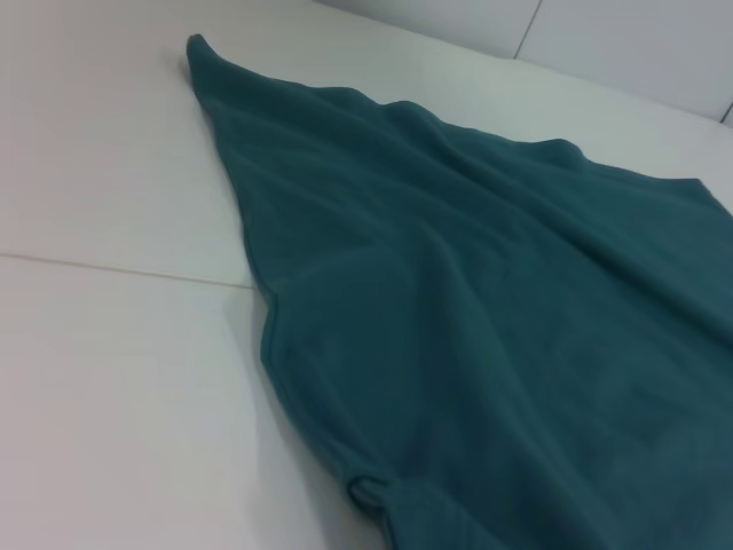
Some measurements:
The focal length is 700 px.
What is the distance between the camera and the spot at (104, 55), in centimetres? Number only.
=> 48.3
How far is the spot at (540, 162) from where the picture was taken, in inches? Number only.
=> 23.4
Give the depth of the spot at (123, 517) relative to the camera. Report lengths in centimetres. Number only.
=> 21.5
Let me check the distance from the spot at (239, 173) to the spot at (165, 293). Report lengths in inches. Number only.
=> 4.8
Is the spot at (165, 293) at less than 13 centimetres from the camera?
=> no
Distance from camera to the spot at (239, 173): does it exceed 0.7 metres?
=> no
